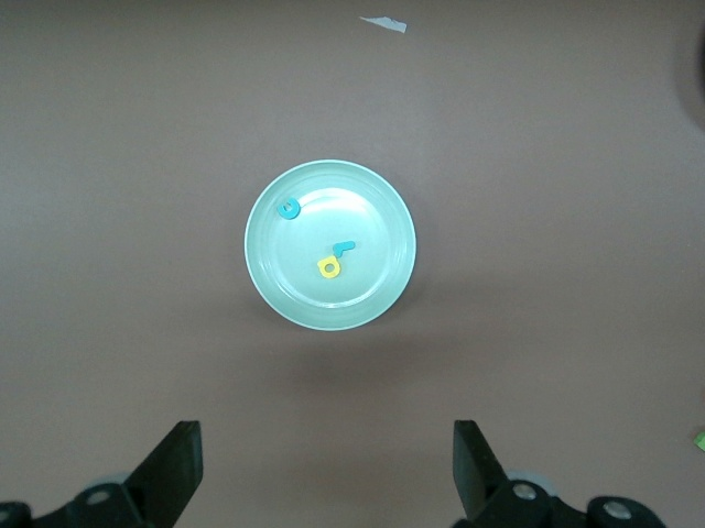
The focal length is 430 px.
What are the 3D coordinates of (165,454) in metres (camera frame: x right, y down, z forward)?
(-0.056, 0.055, 0.124)

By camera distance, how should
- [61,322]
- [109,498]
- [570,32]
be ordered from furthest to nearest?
1. [61,322]
2. [570,32]
3. [109,498]

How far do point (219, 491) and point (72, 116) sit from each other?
1.652ft

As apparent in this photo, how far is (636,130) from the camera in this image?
497mm

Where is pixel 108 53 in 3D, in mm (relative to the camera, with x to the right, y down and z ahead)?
(-288, -252, 493)

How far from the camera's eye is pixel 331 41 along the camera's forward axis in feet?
1.603

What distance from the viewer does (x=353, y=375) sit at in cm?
53.7

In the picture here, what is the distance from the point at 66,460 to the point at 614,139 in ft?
2.613

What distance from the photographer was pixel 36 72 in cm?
49.6

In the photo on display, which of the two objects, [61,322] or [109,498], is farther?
[61,322]

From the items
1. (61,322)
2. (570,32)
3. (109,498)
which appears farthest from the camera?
(61,322)

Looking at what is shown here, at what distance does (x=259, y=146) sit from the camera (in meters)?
0.504

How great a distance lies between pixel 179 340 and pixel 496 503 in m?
0.504

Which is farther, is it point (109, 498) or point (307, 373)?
point (307, 373)

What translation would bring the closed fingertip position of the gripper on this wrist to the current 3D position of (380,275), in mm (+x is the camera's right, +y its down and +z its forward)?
(40, -54, 349)

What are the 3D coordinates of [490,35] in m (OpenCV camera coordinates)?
(0.155, -0.268, 0.486)

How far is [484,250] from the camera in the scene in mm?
516

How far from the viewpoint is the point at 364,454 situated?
54.9 centimetres

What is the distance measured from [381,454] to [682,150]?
1.709 feet

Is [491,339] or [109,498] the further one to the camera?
[491,339]

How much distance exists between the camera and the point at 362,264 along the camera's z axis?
1.686 ft

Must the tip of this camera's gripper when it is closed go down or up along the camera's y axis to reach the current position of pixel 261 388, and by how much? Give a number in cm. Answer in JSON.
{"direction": "down", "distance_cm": 9.0}

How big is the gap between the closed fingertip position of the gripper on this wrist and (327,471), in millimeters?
438

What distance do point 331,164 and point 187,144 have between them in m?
0.175

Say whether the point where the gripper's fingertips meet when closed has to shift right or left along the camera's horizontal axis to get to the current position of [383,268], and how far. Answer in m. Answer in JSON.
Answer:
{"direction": "right", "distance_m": 0.044}

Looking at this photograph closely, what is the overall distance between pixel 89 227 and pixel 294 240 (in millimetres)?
253

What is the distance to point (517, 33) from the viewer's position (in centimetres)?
48.5
